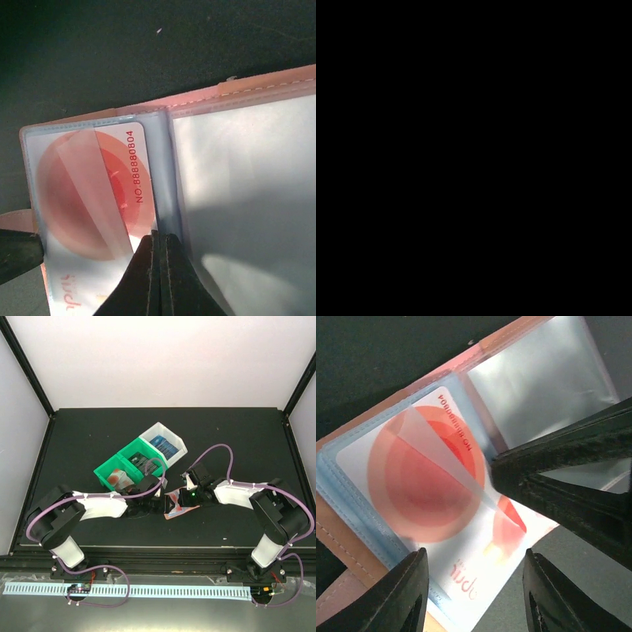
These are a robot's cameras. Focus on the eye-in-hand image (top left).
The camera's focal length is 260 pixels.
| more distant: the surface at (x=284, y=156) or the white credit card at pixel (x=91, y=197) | the white credit card at pixel (x=91, y=197) |
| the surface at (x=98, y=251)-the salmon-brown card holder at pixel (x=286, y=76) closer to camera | the salmon-brown card holder at pixel (x=286, y=76) |
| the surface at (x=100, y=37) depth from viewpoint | 10.4 cm |
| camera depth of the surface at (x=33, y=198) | 11.2 cm |
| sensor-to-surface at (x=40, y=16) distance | 11.8 cm |
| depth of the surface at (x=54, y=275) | 11.3 cm |
